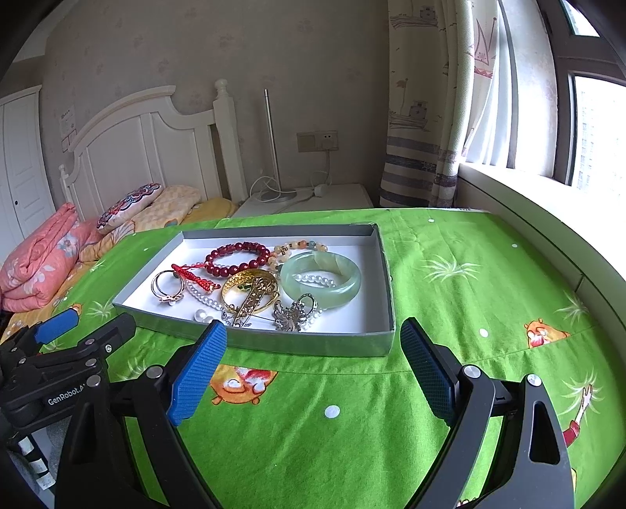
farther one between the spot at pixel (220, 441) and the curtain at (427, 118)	The curtain at (427, 118)
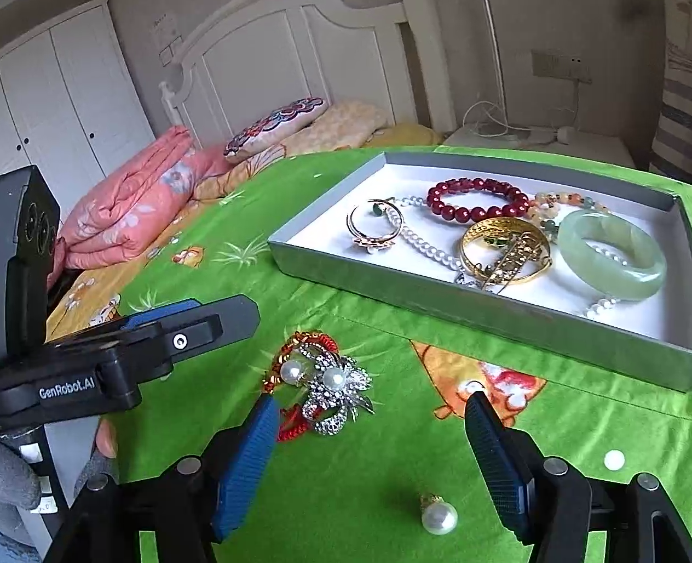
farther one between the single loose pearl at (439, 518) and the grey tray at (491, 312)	The grey tray
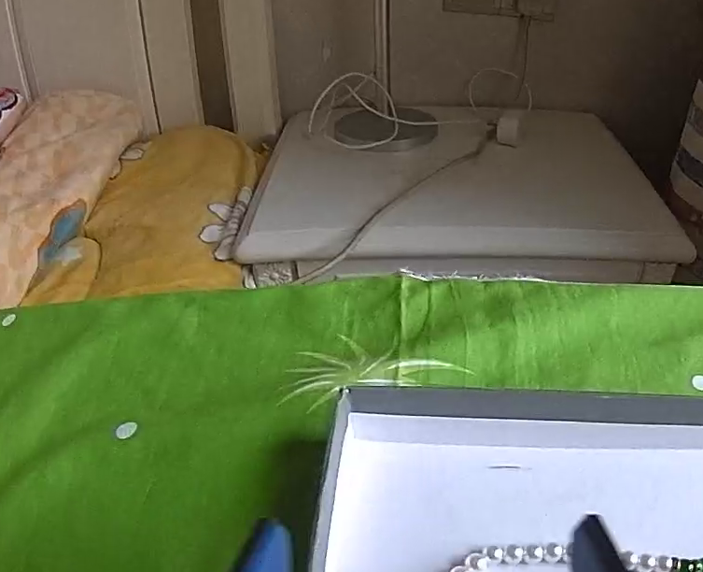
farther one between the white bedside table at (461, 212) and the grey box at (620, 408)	The white bedside table
